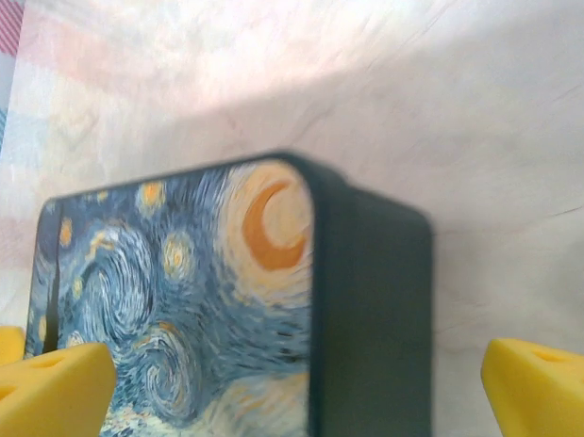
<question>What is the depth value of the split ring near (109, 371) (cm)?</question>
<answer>Can't see any split ring.</answer>
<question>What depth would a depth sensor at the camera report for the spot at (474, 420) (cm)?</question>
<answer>~12.1 cm.</answer>
